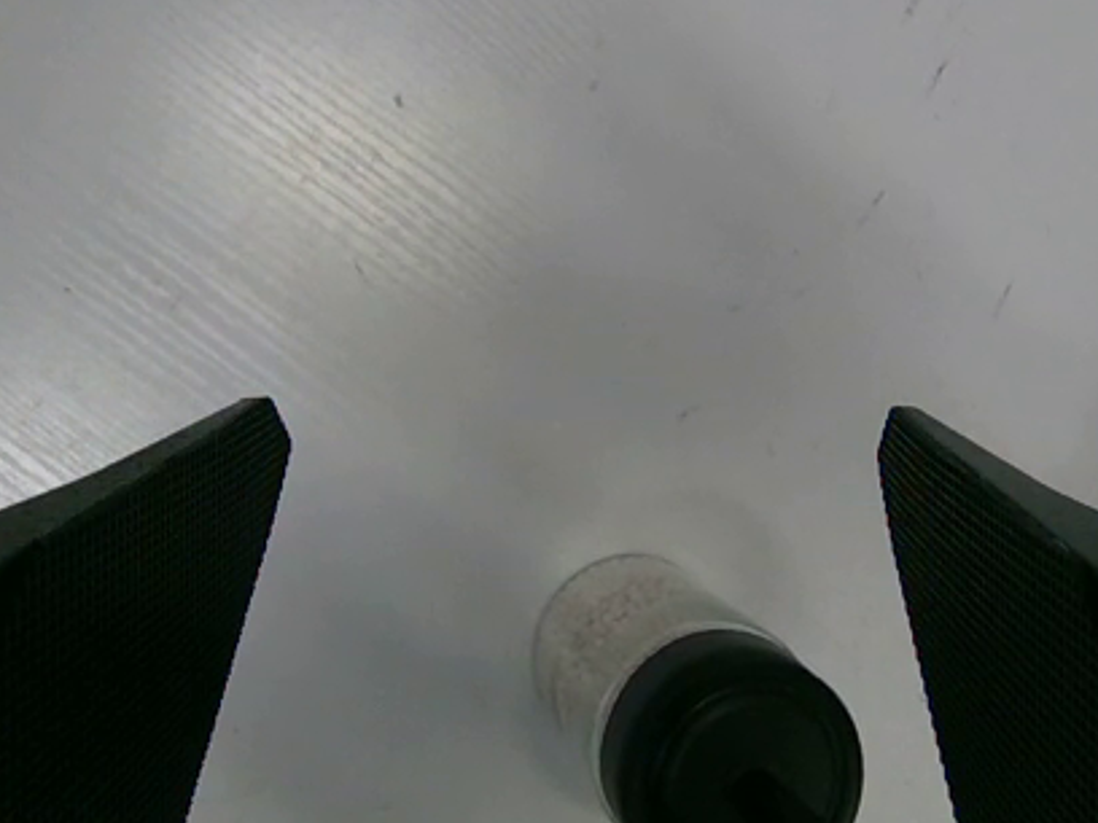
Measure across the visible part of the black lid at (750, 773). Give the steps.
Actual size ≈ 6.3 cm
Edge pixels: (601, 773), (859, 773)
Apparent size = 859 − 601 = 258 px
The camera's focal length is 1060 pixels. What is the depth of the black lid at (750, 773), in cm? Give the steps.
Depth = focal length × actual size ÷ apparent size = 1060 × 6.3 ÷ 258 = 25.9 cm
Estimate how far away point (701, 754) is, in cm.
24.4
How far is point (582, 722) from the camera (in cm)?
28.5
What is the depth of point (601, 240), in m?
0.352
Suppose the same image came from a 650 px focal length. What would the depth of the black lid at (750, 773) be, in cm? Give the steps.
Depth = focal length × actual size ÷ apparent size = 650 × 6.3 ÷ 258 = 15.9 cm
